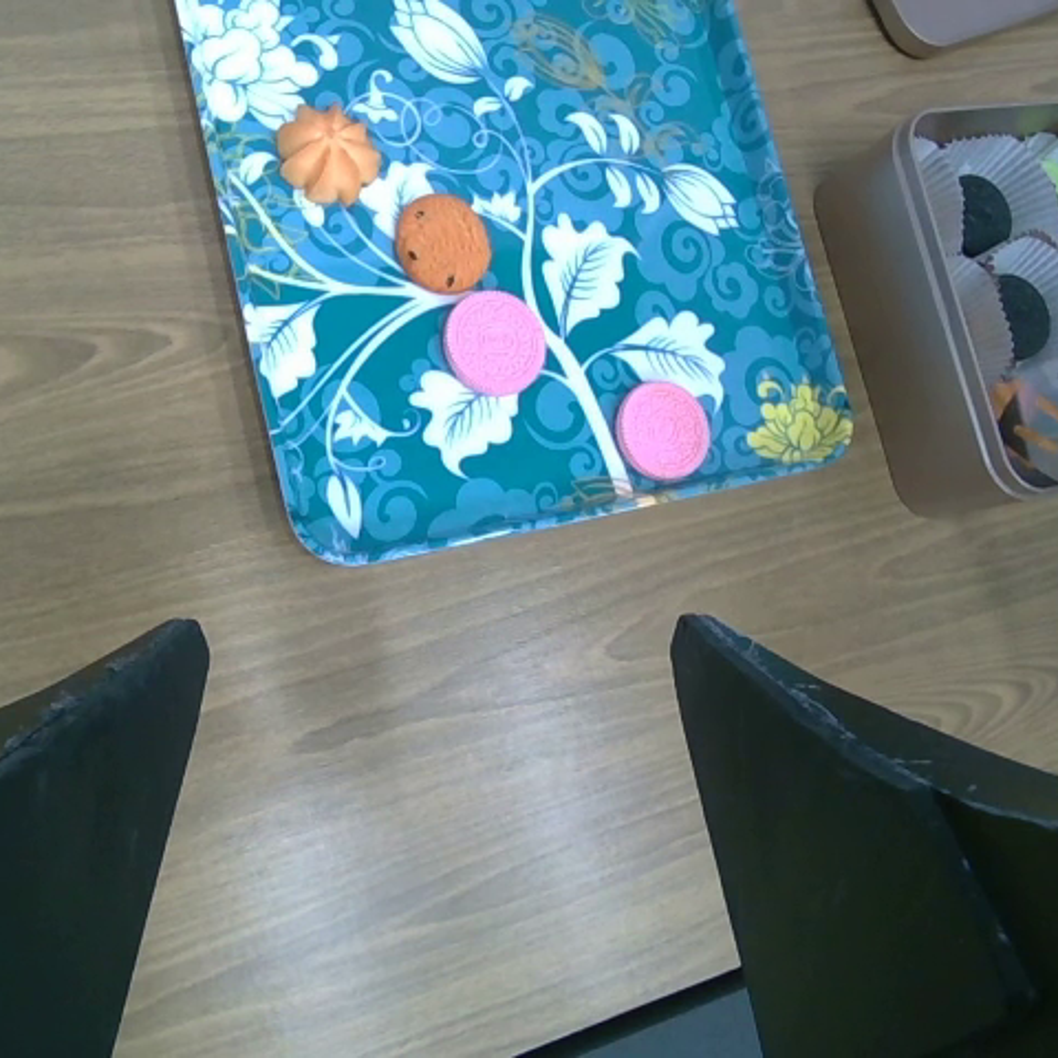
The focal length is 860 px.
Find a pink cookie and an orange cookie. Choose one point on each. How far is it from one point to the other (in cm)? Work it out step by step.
Pink cookie: pixel (494, 342), depth: about 35.7 cm
Orange cookie: pixel (441, 236), depth: about 35.9 cm
Difference in the image plane: about 5.0 cm
Depth difference = 35.9 - 35.7 = 0.2 cm
Straight-line distance = sqrt(difference in the image plane^2 + depth difference^2) = sqrt(5.0^2 + 0.2^2) = 5.0 cm
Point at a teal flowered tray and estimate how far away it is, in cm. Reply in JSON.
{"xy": [598, 126], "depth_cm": 39.5}
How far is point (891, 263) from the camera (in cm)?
39.5
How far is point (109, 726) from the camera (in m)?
0.108
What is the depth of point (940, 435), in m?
0.389
